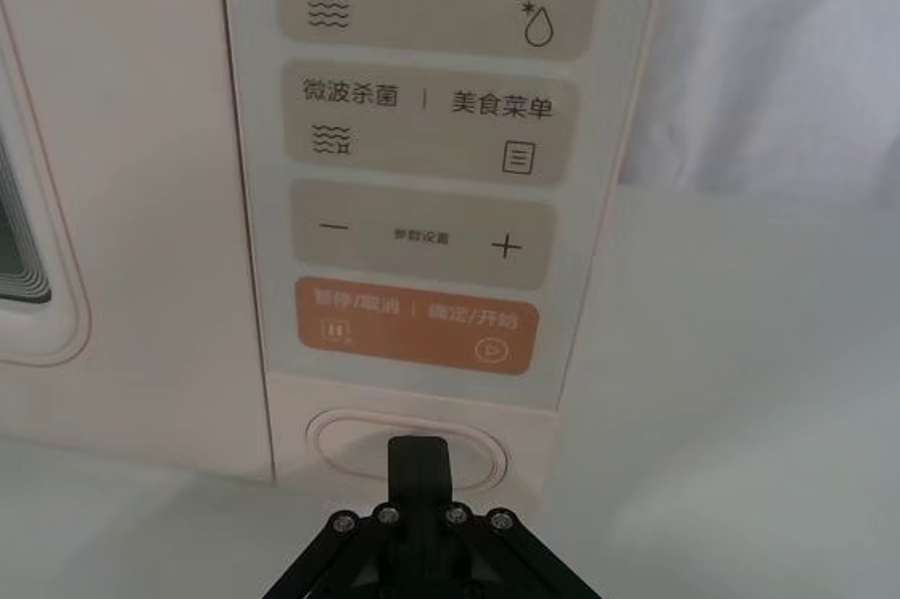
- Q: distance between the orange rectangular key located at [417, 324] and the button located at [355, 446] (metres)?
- 0.05 metres
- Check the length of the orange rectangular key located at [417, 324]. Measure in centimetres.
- That's around 6 centimetres.
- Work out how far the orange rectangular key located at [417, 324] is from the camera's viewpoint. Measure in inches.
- It's about 6 inches away.
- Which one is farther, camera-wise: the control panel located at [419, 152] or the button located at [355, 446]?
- The more distant is the button.
